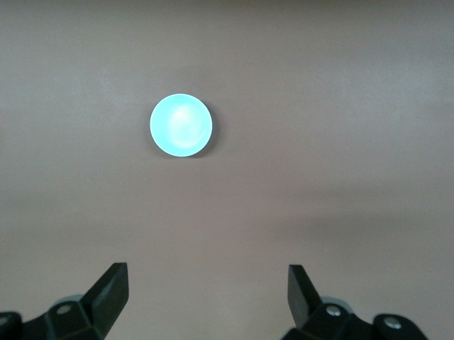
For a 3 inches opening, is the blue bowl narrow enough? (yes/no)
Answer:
No
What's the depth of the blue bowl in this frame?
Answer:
22.0 inches
